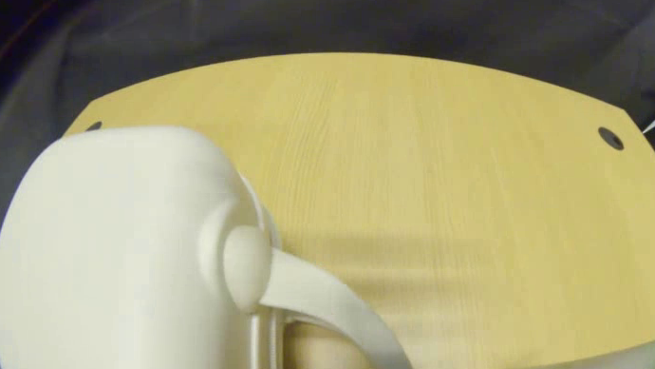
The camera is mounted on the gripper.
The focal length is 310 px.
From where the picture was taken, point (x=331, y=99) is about 42 centimeters away.
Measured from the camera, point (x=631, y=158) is 34 centimeters away.
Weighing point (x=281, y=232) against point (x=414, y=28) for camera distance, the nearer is point (x=281, y=232).
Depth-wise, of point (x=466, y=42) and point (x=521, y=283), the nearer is point (x=521, y=283).
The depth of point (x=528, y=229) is 26 centimeters.
